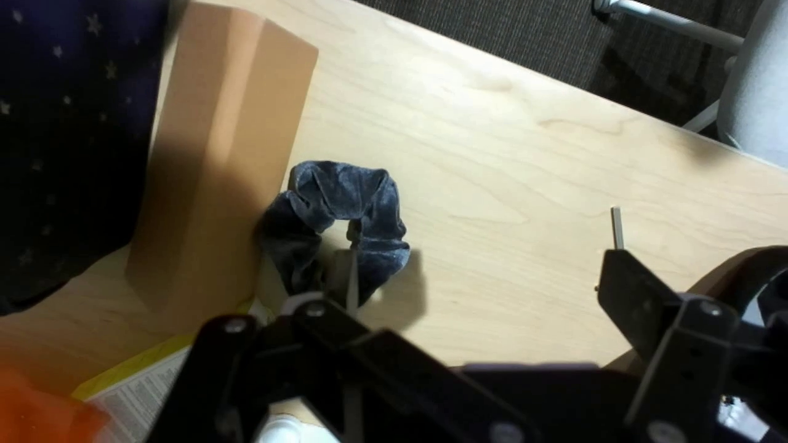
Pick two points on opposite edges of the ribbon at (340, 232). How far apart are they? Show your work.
Physical size ≈ 8.7 cm
Edge pixels: (259, 222), (404, 241)
Apparent size = √((404 − 259)² + (241 − 222)²) = 146 px
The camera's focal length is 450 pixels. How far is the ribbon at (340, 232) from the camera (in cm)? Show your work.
Distance from the camera = focal length × physical size ÷ apparent size = 450 × 8.7 ÷ 146 = 26.8 cm
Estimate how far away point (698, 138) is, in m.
0.30
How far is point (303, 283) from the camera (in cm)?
27.5
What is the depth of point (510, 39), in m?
1.00
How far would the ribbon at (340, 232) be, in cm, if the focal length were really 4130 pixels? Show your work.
Distance from the camera = focal length × physical size ÷ apparent size = 4130 × 8.7 ÷ 146 = 246.1 cm
